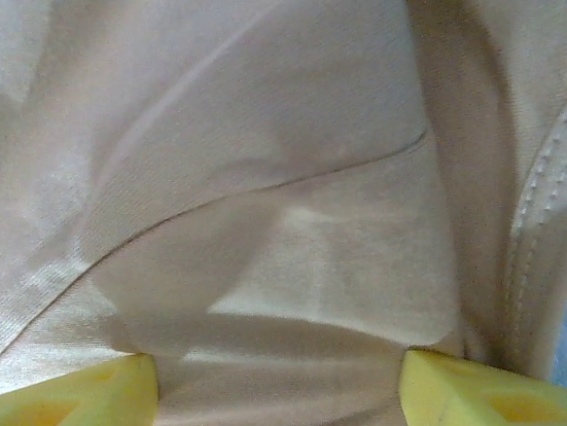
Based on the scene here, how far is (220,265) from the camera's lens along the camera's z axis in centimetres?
9.3

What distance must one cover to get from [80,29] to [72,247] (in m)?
0.05

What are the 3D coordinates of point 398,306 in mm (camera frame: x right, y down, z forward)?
(26, 21, 90)

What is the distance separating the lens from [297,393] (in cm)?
9.8

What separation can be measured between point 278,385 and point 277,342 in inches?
0.46

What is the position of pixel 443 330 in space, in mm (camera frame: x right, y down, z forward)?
(35, 26, 89)

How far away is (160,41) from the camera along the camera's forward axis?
83 millimetres

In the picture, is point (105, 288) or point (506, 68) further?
point (105, 288)

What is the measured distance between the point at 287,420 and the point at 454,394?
47 mm

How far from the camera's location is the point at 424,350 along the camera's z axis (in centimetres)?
8.9

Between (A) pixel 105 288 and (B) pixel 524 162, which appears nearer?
(B) pixel 524 162

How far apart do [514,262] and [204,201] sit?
0.219 feet

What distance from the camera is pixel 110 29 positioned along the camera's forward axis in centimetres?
8.4

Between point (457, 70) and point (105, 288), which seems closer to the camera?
point (457, 70)

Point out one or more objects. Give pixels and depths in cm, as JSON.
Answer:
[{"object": "double-stitched hem", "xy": [553, 169], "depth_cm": 7.7}]

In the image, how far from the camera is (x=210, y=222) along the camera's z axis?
0.09 meters

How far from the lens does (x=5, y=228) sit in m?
0.10

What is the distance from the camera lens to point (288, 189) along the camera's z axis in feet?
0.28
